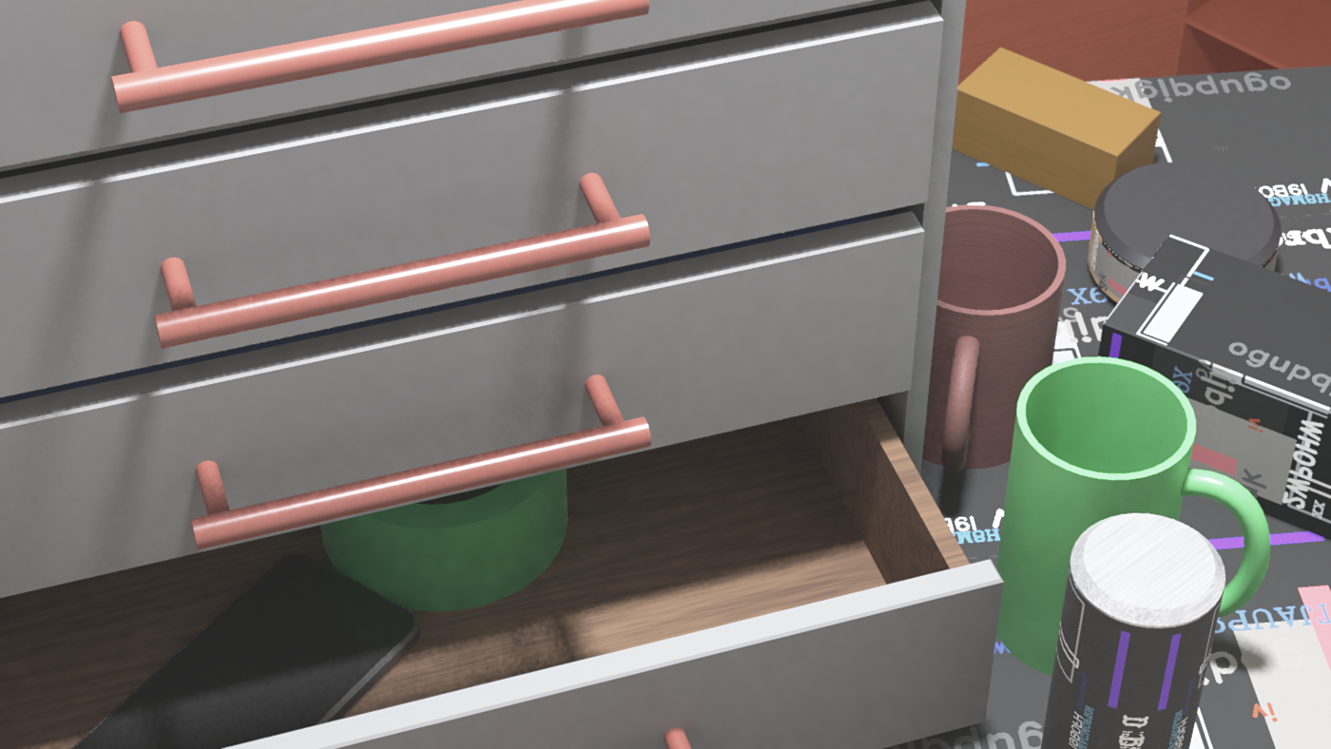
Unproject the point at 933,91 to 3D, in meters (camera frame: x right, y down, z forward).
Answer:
(0.093, -0.098, 0.896)

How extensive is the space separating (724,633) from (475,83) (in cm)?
23.2

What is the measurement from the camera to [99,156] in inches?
37.30

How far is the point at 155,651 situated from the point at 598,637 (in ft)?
0.573

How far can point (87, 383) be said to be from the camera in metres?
0.994

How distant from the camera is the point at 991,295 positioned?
112.9cm

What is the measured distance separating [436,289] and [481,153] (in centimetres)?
4.9

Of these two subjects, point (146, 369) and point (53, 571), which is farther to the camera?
point (146, 369)

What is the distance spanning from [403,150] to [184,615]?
0.276 meters

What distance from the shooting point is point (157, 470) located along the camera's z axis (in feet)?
2.945

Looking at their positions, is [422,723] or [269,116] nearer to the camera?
[269,116]

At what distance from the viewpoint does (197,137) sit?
0.956 meters

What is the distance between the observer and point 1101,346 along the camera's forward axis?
3.548 ft

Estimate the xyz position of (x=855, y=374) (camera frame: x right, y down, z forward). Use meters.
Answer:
(0.072, 0.000, 0.978)

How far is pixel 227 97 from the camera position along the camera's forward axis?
0.805 m

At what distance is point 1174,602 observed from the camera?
87.2 cm

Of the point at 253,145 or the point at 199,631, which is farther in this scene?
the point at 199,631
